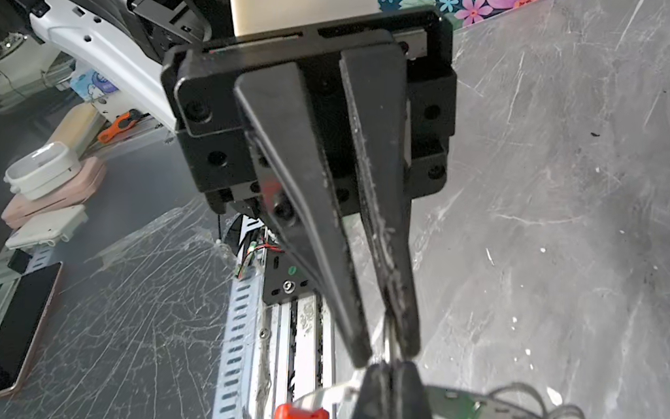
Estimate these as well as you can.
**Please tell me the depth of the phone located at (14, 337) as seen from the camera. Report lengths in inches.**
26.2

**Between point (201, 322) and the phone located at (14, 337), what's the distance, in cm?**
28.9

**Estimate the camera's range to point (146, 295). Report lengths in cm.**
61.6

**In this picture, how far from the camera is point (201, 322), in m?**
0.553

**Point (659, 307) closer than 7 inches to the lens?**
No.

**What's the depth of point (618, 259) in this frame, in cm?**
38.2

